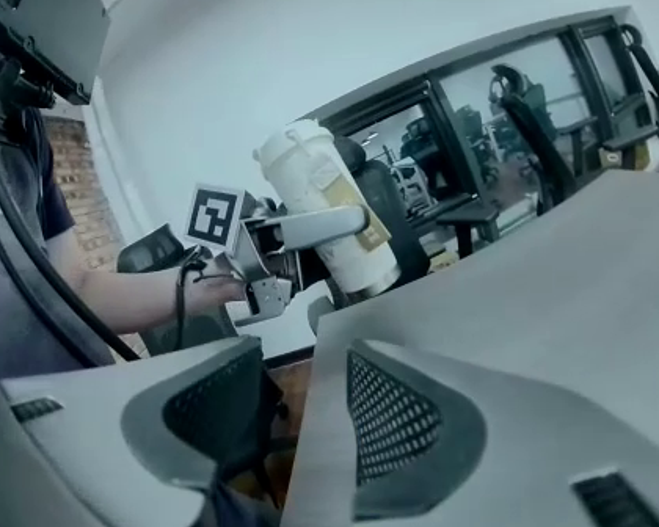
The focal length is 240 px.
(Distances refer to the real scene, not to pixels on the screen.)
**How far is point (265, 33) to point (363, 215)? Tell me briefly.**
Roughly 56.1 inches.

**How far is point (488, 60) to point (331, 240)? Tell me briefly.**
Roughly 77.0 inches.

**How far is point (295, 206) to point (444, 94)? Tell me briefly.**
Roughly 61.7 inches.

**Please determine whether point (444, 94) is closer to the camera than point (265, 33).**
No.

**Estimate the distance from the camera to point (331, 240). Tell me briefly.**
Depth: 7.9 inches.

